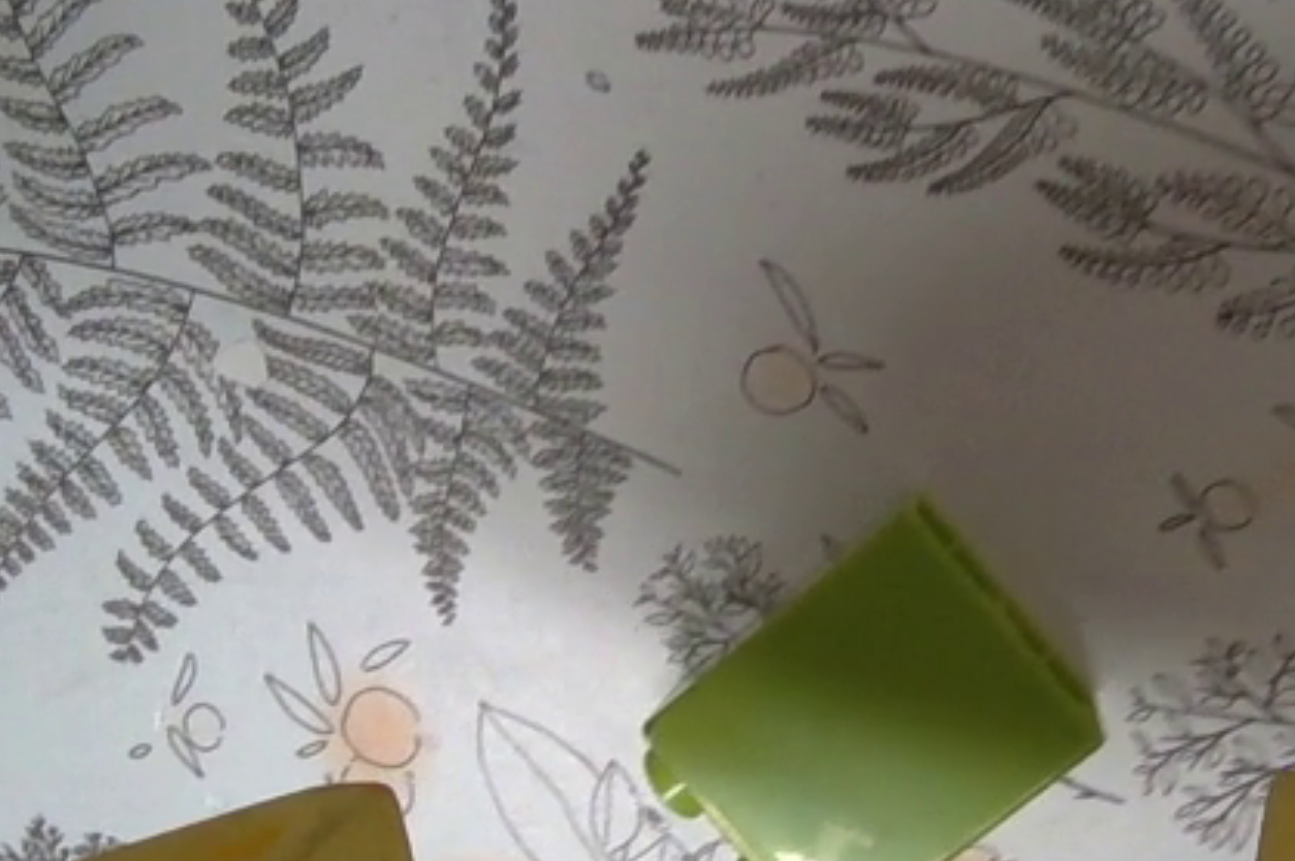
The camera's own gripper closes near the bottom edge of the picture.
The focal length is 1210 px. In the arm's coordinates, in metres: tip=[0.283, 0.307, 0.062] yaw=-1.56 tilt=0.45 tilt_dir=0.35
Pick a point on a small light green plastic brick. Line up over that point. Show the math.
Small light green plastic brick: pixel (890, 716)
Spot straight below the gripper: (881, 712)
Error right in the image: about 0.001 m
Error up in the image: about -0.001 m
Image right, in the arm's axes = (cos(yaw), sin(yaw)) = (cos(-1.56), sin(-1.56)) = (0.011, -1.000)
Image up, in the arm's axes = (-sin(yaw), cos(yaw)) = (1.000, 0.011)
Move = error right * image right + error up * image up = 0.001 * (0.011, -1.000) + (-0.001) * (1.000, 0.011) = (-0.001, -0.001) m
Target = tip + move = (0.283, 0.307) + (-0.001, -0.001) = (0.282, 0.306) m
Distance to move = sqrt((-0.001)^2 + (-0.001)^2) = 0.001 m
Lined up already (within 0.02 m)? 0.001 < 0.02, so yes
